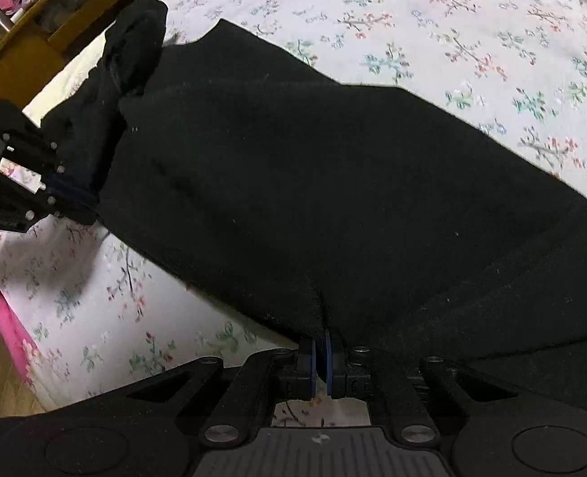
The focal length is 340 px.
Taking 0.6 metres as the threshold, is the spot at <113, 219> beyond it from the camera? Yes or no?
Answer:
No
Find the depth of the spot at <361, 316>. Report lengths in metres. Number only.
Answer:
0.17
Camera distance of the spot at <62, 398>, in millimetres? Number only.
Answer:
233
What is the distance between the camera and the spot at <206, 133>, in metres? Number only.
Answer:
0.23
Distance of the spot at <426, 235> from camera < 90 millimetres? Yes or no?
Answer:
No
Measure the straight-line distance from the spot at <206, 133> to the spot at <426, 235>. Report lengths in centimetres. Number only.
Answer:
17
